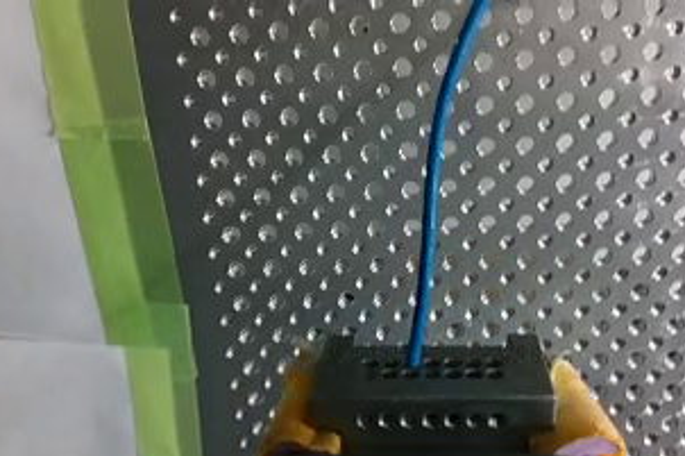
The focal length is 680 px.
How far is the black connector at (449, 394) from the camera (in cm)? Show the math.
Actual size ≈ 4.1 cm
Edges: (309, 394), (552, 394)
Apparent size = 552 - 309 = 243 px
Distance from the camera = focal length × actual size / apparent size = 680 × 4.1 / 243 = 11.5 cm
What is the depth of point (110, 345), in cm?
40.4
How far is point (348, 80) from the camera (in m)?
0.343
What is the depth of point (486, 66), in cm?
33.7
